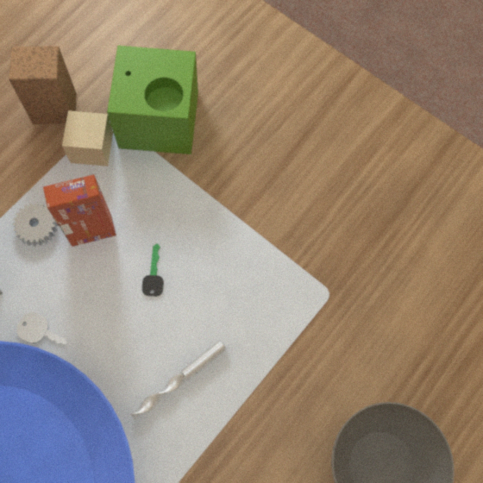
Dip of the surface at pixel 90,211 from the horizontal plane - 90°
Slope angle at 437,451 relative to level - 68°
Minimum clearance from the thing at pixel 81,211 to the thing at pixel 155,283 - 3.8 cm
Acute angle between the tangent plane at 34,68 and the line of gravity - 90°
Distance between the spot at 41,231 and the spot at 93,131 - 11.0 cm
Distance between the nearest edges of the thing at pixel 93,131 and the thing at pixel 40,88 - 0.7 cm
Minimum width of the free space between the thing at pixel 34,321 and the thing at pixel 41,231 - 6.7 cm
